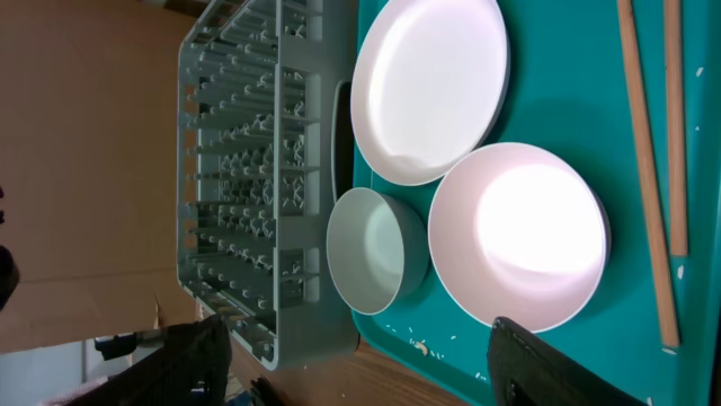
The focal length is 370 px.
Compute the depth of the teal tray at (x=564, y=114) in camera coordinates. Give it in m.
About 0.245 m.
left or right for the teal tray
For the teal tray, it's right.
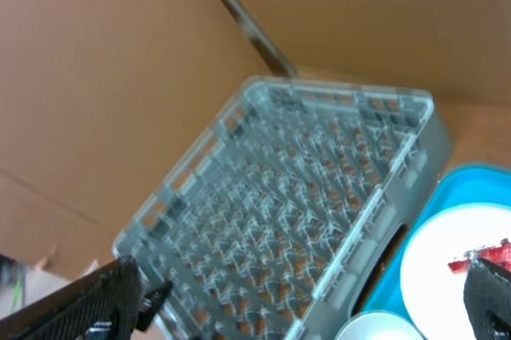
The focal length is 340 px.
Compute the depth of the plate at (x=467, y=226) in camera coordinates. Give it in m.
About 0.439 m.
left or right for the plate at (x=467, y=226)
For the plate at (x=467, y=226), it's right.
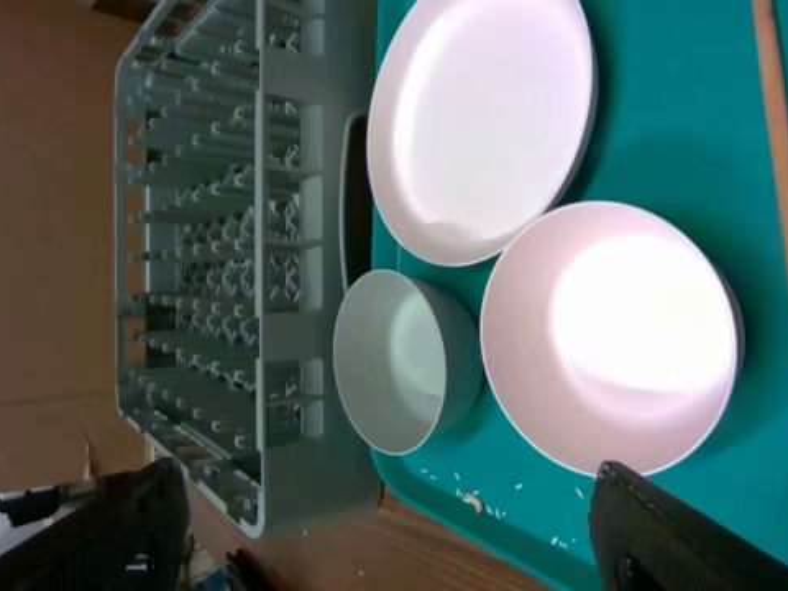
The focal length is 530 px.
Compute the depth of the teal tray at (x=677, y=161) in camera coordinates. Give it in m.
About 0.245 m.
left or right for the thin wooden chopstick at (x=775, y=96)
For the thin wooden chopstick at (x=775, y=96), it's right.
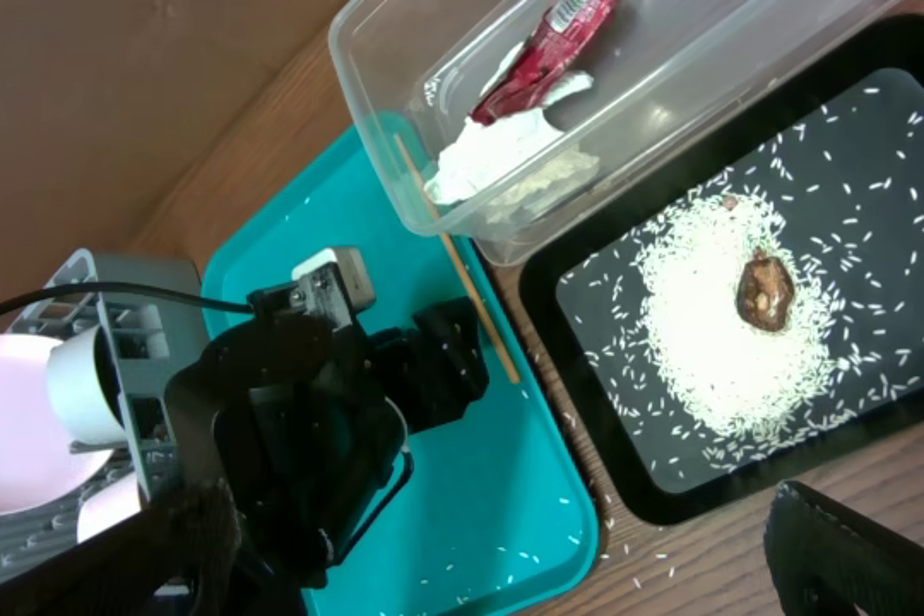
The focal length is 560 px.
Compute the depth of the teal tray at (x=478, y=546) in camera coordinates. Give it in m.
About 0.412 m.
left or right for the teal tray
For the teal tray, it's left.
